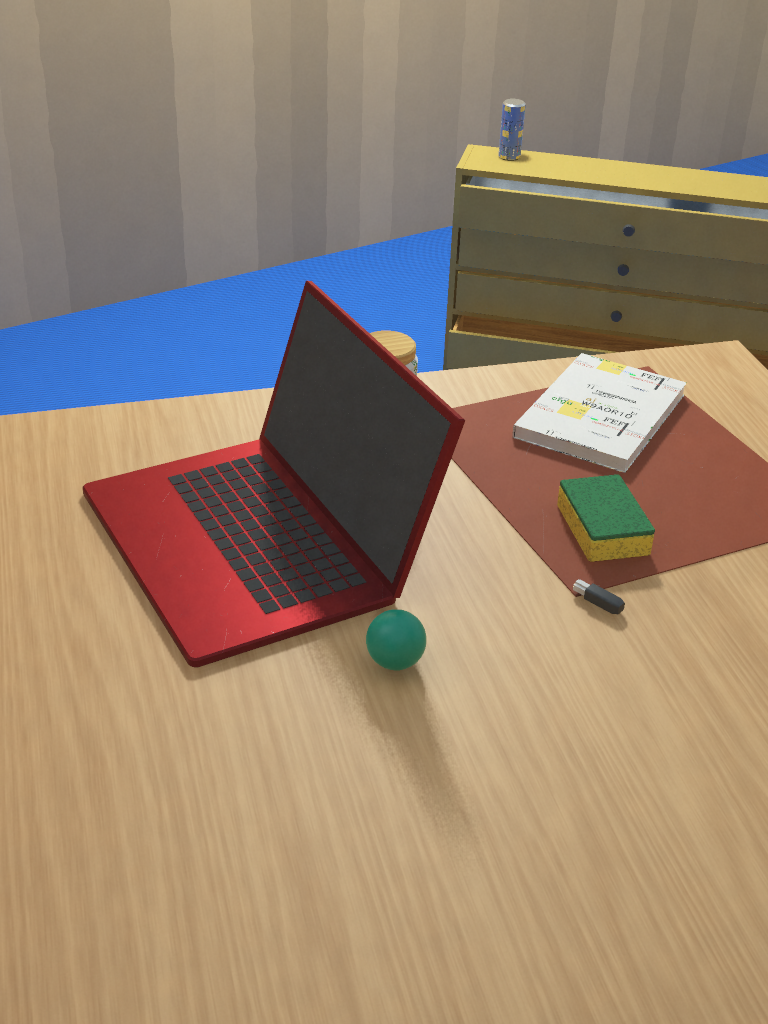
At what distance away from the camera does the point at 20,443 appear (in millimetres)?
1537

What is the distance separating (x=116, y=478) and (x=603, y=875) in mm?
707

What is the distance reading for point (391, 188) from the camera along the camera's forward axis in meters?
4.136

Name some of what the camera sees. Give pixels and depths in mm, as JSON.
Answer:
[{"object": "ball", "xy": [396, 639], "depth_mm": 1203}, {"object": "book", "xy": [600, 412], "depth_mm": 1597}]

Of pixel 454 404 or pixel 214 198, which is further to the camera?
pixel 214 198

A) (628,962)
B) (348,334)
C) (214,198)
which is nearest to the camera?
(628,962)

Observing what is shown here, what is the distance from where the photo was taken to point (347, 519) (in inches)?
54.35

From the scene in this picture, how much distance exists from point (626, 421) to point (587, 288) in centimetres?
165.6

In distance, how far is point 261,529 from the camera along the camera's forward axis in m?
1.392

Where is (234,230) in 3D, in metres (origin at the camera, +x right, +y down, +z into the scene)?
(-0.443, -0.834, 3.905)

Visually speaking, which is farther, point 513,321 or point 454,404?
point 513,321

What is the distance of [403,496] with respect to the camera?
1.297 metres

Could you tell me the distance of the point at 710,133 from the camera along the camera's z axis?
15.680 ft

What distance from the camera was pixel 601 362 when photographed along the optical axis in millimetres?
1700

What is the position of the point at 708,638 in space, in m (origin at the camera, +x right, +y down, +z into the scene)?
(0.318, 0.124, 1.291)

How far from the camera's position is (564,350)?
3.182 m

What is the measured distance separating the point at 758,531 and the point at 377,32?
2.806m

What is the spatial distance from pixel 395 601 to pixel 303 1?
2782mm
